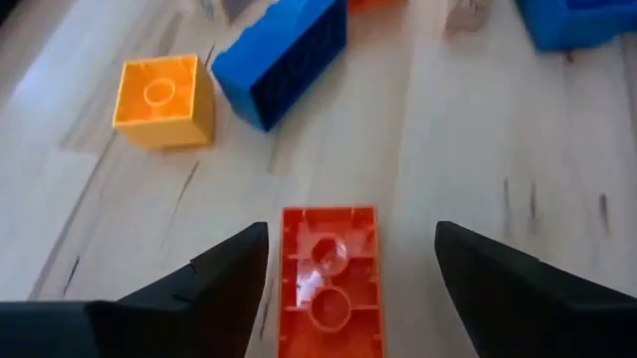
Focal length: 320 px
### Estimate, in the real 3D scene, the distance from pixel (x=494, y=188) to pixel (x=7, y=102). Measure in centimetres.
Approximately 23.3 centimetres.

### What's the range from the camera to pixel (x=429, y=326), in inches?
Depth: 4.4 inches.

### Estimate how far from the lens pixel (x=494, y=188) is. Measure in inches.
5.1 inches.

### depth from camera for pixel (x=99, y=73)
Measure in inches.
6.5 inches from the camera.

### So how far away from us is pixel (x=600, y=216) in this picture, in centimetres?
It's roughly 12.4 centimetres from the lens.

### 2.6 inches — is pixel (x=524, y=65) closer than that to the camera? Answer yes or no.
No.

